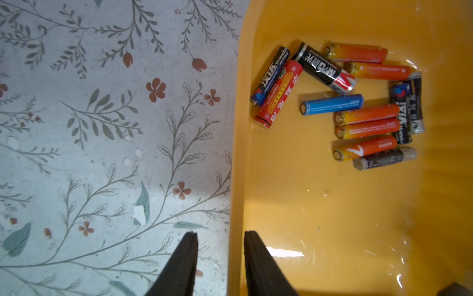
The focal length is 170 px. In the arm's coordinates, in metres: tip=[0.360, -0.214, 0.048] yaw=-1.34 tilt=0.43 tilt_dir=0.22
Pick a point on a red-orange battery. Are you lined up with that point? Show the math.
Red-orange battery: at (289, 74)
Going straight down, the gripper lands at: (225, 240)
Error right in the image: about 0.049 m
Error up in the image: about 0.098 m
Image right, in the arm's axes = (cos(yaw), sin(yaw)) = (cos(-1.34), sin(-1.34)) = (0.229, -0.973)
Image up, in the arm's axes = (-sin(yaw), cos(yaw)) = (0.973, 0.229)
Move = error right * image right + error up * image up = 0.049 * (0.229, -0.973) + 0.098 * (0.973, 0.229) = (0.107, -0.025) m
Goal = tip + move = (0.360, -0.214) + (0.107, -0.025) = (0.467, -0.239) m
Length of the move = sqrt(0.107^2 + (-0.025)^2) = 0.110 m
Lined up (within 0.02 m)? 0.110 >= 0.02, so no
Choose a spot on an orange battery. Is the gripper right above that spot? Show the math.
Orange battery: at (385, 143)
Going straight down, the gripper lands at: (225, 240)
Error right in the image: about 0.124 m
Error up in the image: about 0.050 m
Image right, in the arm's axes = (cos(yaw), sin(yaw)) = (cos(-1.34), sin(-1.34)) = (0.229, -0.973)
Image up, in the arm's axes = (-sin(yaw), cos(yaw)) = (0.973, 0.229)
Move = error right * image right + error up * image up = 0.124 * (0.229, -0.973) + 0.050 * (0.973, 0.229) = (0.077, -0.109) m
Goal = tip + move = (0.360, -0.214) + (0.077, -0.109) = (0.437, -0.323) m
Length of the move = sqrt(0.077^2 + (-0.109)^2) = 0.133 m
Lined up (within 0.02 m)? 0.133 >= 0.02, so no
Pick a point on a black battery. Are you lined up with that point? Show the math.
Black battery: at (330, 74)
Going straight down, the gripper lands at: (225, 240)
Error right in the image: about 0.080 m
Error up in the image: about 0.098 m
Image right, in the arm's axes = (cos(yaw), sin(yaw)) = (cos(-1.34), sin(-1.34)) = (0.229, -0.973)
Image up, in the arm's axes = (-sin(yaw), cos(yaw)) = (0.973, 0.229)
Move = error right * image right + error up * image up = 0.080 * (0.229, -0.973) + 0.098 * (0.973, 0.229) = (0.114, -0.055) m
Goal = tip + move = (0.360, -0.214) + (0.114, -0.055) = (0.474, -0.269) m
Length of the move = sqrt(0.114^2 + (-0.055)^2) = 0.127 m
Lined up (within 0.02 m)? 0.127 >= 0.02, so no
